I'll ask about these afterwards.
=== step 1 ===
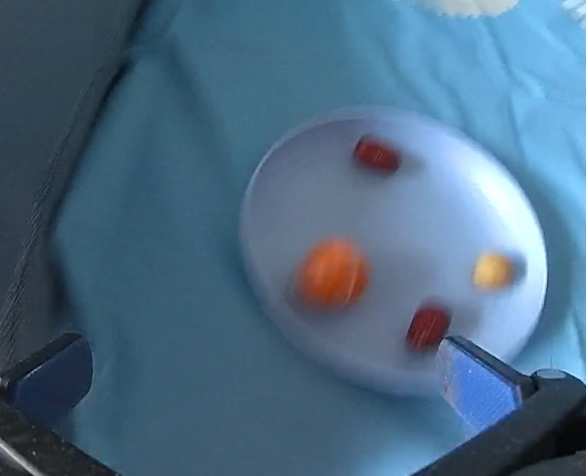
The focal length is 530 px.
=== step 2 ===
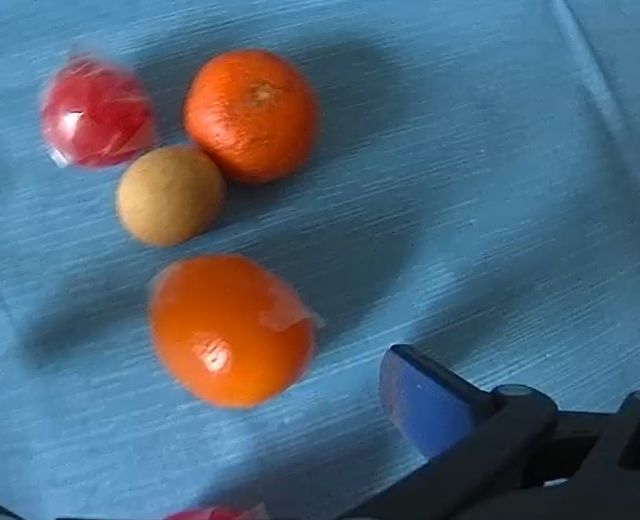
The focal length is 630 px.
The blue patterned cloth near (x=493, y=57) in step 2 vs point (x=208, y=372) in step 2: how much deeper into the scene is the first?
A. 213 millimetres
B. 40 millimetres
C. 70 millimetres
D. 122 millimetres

C. 70 millimetres

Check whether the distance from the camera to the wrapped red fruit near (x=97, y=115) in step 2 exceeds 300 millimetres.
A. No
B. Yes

A. No

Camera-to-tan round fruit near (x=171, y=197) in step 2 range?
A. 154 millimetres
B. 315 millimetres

A. 154 millimetres

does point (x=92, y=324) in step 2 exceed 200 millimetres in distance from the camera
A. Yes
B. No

B. No

